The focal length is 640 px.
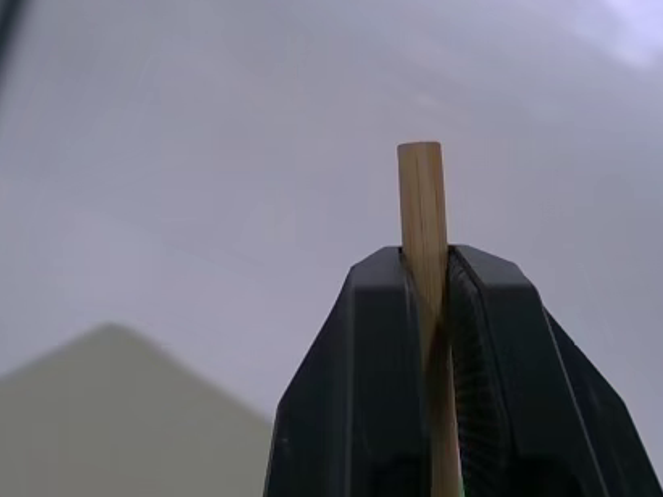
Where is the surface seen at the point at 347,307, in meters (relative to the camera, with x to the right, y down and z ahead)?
(0.002, 0.007, 0.076)

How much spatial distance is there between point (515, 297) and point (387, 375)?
0.78 inches

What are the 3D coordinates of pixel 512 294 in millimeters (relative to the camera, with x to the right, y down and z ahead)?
(22, 6, 76)

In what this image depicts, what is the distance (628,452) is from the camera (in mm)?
63

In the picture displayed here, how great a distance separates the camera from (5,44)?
78.9 centimetres

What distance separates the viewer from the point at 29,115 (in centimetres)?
79.5

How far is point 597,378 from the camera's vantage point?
7.0 cm

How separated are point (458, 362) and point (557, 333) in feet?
0.045

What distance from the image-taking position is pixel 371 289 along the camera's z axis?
0.255 ft

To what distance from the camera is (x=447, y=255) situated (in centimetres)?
9.6

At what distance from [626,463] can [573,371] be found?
0.036ft

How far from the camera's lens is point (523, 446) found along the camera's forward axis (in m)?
0.060

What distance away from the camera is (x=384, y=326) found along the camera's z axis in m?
0.071

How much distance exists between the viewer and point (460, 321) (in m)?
0.082

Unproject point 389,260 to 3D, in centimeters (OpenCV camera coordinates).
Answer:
(0.9, 0.2, 9.4)
